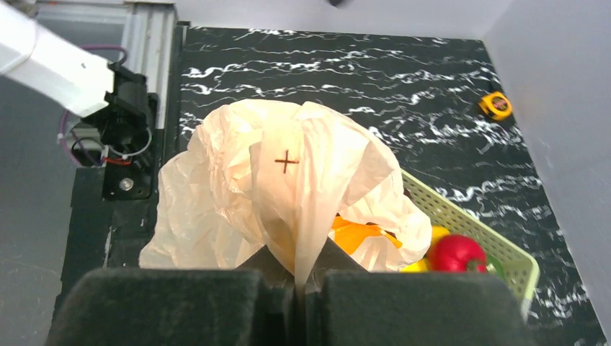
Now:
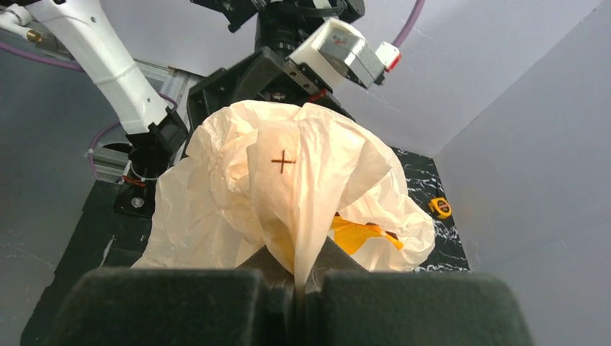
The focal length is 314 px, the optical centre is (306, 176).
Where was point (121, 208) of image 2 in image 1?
[111, 195]
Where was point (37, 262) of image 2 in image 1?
[41, 272]
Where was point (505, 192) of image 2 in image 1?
[592, 71]
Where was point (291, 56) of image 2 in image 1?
out of view
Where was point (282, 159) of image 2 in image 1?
moved
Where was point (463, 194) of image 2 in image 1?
[527, 82]
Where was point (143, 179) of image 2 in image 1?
[125, 157]
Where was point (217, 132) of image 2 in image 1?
moved
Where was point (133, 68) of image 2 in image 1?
[32, 26]
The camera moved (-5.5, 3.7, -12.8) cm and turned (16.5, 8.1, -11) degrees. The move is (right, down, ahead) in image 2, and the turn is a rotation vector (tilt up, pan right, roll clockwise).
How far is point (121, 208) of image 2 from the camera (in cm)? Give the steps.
Match in image 1: (111, 195)
Lens distortion: small
Without the rotation = (111, 195) rotated by (-16.5, -8.1, 11) degrees = (22, 247)
Shift in x = 22 - 121 = -99 px
Pixels from centre = 22 - 306 = -284 px
Depth = (focal length * move right - pixels from centre * move ahead) / shift = (314 * (-5.5) - (-284) * (-12.8)) / (-99) = (-1727 - 3635.2) / (-99) = -5362.2 / (-99) = 54.2 cm
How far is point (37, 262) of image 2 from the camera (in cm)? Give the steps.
Match in image 1: (41, 272)
Lens distortion: small
Without the rotation = (41, 272) rotated by (-16.5, -8.1, 11) degrees = (-119, 332)
Shift in x = -119 - 37 = -156 px
Pixels from centre = -119 - 306 = -425 px
Depth = (focal length * move right - pixels from centre * move ahead) / shift = (314 * (-5.5) - (-425) * (-12.8)) / (-156) = (-1727 - 5440) / (-156) = -7167 / (-156) = 45.9 cm
